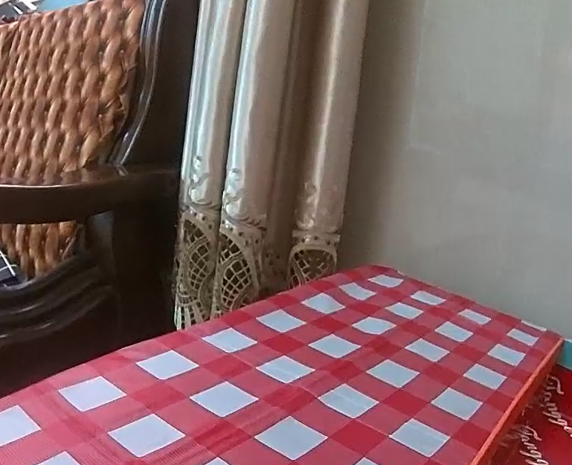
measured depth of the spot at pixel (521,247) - 0.598 m
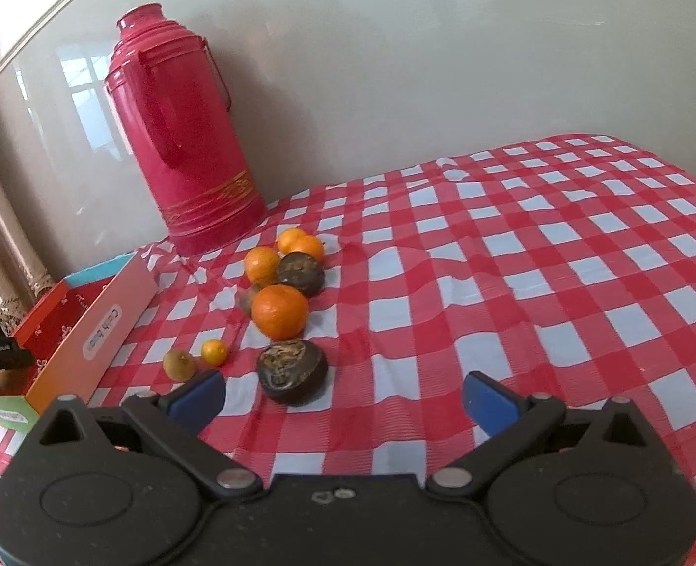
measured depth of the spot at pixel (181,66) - 0.352 m
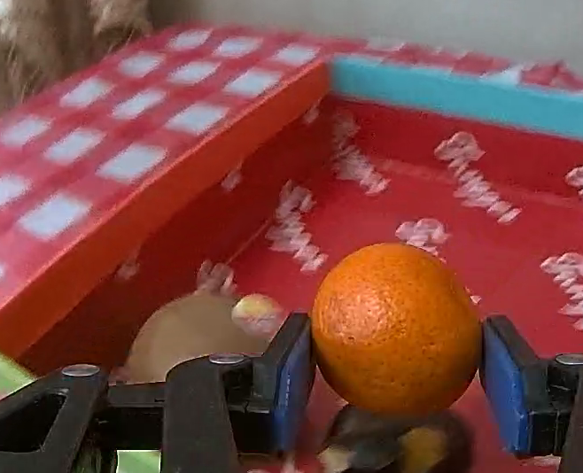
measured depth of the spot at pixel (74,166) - 0.381 m
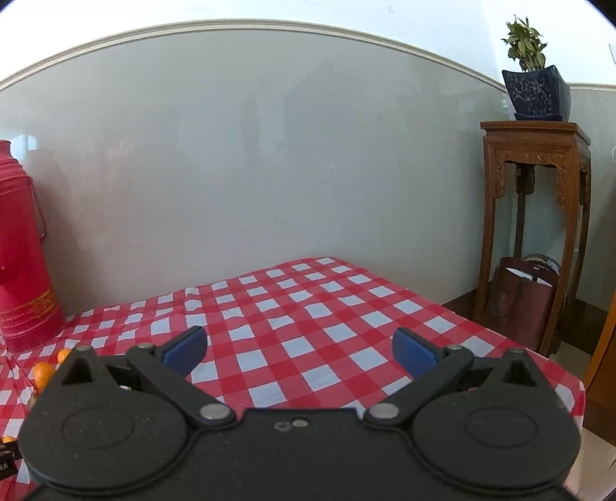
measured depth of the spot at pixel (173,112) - 0.447 m
